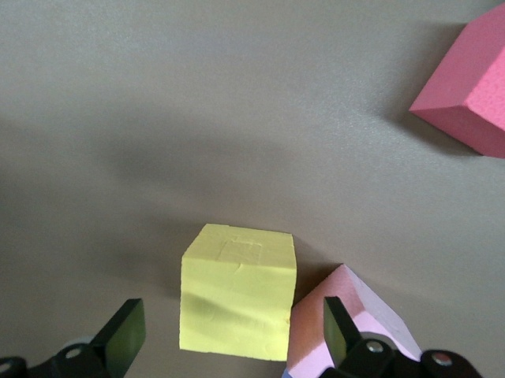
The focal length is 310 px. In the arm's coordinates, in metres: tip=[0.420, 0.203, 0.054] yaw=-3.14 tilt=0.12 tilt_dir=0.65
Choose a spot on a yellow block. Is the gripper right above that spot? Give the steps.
Yellow block: at (237, 292)
Going straight down, the gripper lands at: (234, 301)
Offset right in the picture ~ 0.002 m
Offset up in the picture ~ 0.006 m
Picture right, in the arm's axes = (cos(yaw), sin(yaw)) = (cos(-3.14), sin(-3.14)) = (-1.000, -0.002)
Picture up, in the arm's axes = (-sin(yaw), cos(yaw)) = (0.002, -1.000)
Move = offset right * picture right + offset up * picture up = 0.002 * (-1.000, -0.002) + 0.006 * (0.002, -1.000) = (-0.002, -0.006) m
New position = tip + move = (0.420, 0.203) + (-0.002, -0.006) = (0.418, 0.197) m
Distance to move = sqrt((-0.002)**2 + (-0.006)**2) = 0.006 m
Lined up (within 0.02 m)? 0.006 < 0.02, so yes
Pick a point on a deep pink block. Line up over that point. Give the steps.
Deep pink block: at (469, 79)
Going straight down, the gripper lands at: (234, 301)
Offset right in the picture ~ 0.112 m
Offset up in the picture ~ 0.113 m
Picture right, in the arm's axes = (cos(yaw), sin(yaw)) = (cos(-3.14), sin(-3.14)) = (-1.000, -0.002)
Picture up, in the arm's axes = (-sin(yaw), cos(yaw)) = (0.002, -1.000)
Move = offset right * picture right + offset up * picture up = 0.112 * (-1.000, -0.002) + 0.113 * (0.002, -1.000) = (-0.112, -0.113) m
New position = tip + move = (0.420, 0.203) + (-0.112, -0.113) = (0.308, 0.090) m
Distance to move = sqrt((-0.112)**2 + (-0.113)**2) = 0.159 m
Lined up before moving (within 0.02 m)? 0.159 >= 0.02, so no
